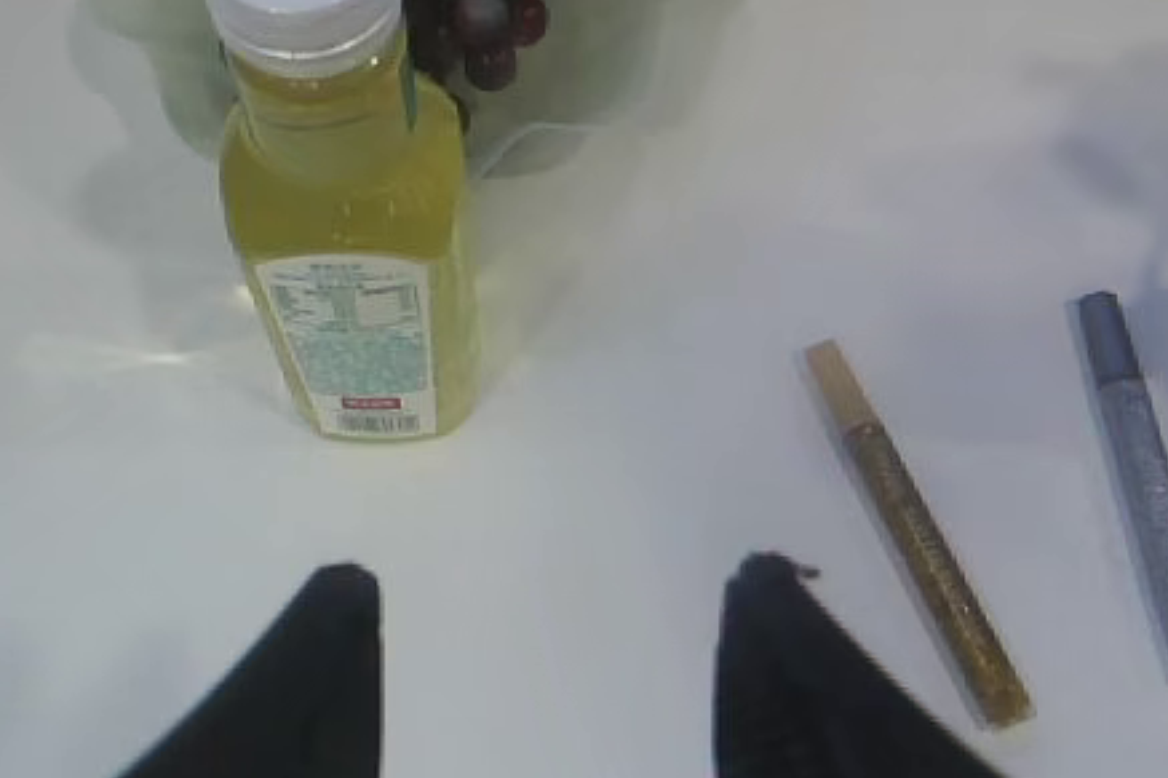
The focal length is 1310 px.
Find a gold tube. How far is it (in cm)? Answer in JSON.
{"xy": [918, 530], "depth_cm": 40.9}
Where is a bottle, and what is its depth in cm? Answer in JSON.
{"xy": [343, 191], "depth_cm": 31.4}
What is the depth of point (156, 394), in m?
0.443
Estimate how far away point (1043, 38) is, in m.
0.511
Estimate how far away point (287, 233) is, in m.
0.320
